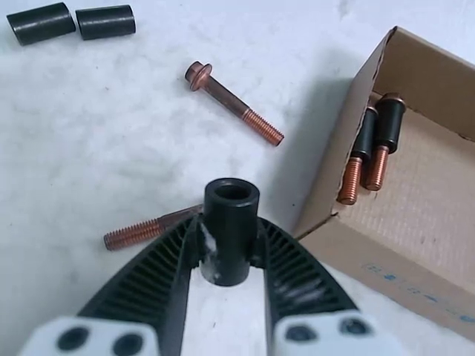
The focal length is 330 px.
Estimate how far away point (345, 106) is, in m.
0.235
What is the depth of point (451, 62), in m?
0.216
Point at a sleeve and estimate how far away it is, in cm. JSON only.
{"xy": [231, 223], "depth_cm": 11.6}
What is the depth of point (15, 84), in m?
0.198
